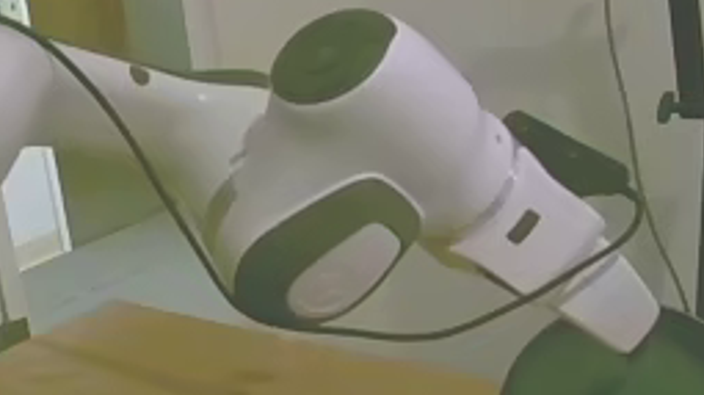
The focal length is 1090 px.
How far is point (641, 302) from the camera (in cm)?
63.3
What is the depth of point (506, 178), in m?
0.620
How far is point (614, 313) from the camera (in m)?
0.626
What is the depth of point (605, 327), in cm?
62.7
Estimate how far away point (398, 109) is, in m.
0.558
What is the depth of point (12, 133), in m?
0.482
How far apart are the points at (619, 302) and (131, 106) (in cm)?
30.1
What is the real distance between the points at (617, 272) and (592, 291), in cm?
1.8
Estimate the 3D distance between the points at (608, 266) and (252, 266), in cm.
20.4
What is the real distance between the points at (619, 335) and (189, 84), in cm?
29.5
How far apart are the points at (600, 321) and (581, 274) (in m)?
0.031
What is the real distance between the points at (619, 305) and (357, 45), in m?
0.221
